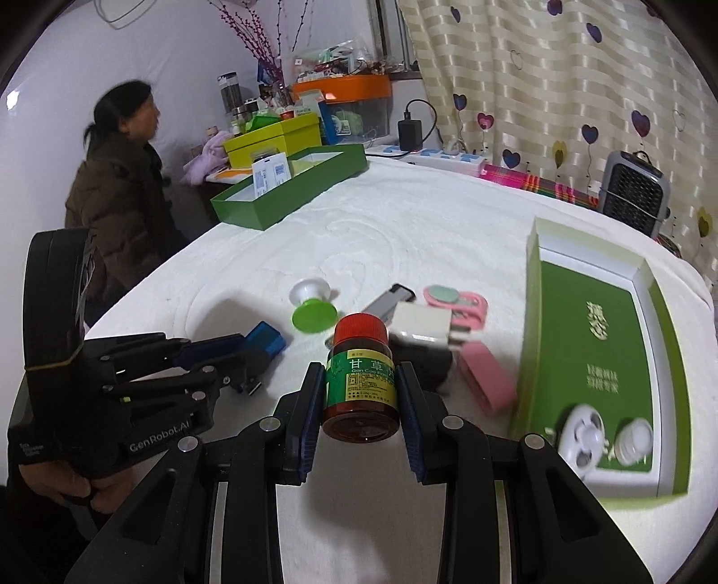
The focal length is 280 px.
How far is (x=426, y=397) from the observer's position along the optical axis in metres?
0.092

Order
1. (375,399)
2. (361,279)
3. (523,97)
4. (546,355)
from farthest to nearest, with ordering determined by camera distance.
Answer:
1. (523,97)
2. (361,279)
3. (546,355)
4. (375,399)

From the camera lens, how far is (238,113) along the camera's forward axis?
810mm

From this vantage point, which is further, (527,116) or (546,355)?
(527,116)

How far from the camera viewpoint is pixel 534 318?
0.156 meters

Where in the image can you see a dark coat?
[117, 198]

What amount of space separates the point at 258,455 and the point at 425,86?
0.824 meters

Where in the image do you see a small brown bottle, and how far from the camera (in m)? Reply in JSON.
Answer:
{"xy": [361, 382], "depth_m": 0.100}

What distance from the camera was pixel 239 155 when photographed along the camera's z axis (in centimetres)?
66.5

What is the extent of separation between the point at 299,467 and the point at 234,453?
1.8cm

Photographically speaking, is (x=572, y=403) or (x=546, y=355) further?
(x=546, y=355)

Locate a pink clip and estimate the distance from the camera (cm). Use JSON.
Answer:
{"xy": [458, 309], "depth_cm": 18.3}

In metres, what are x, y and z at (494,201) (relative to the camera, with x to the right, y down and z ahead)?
(0.182, -0.132, 0.318)

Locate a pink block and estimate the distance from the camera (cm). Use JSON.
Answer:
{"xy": [489, 382], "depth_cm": 13.9}

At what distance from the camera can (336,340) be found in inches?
4.91

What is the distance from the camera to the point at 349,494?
4.78 inches

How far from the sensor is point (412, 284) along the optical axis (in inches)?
9.09

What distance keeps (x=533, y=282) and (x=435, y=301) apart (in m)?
0.081

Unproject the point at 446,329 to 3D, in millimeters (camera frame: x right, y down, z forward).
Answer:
(58, 18, 172)

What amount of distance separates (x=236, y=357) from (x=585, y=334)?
252 millimetres

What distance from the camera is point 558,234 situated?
215 mm

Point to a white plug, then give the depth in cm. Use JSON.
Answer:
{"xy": [422, 326], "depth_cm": 17.6}
